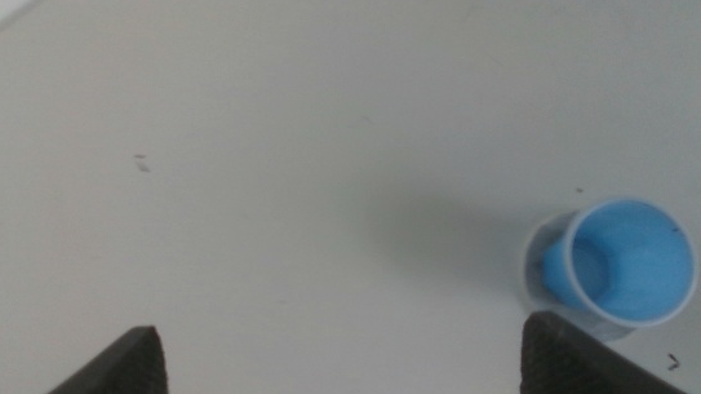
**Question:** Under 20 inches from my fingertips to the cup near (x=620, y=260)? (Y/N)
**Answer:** Y

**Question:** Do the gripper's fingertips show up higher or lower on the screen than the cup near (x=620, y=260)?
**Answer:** lower

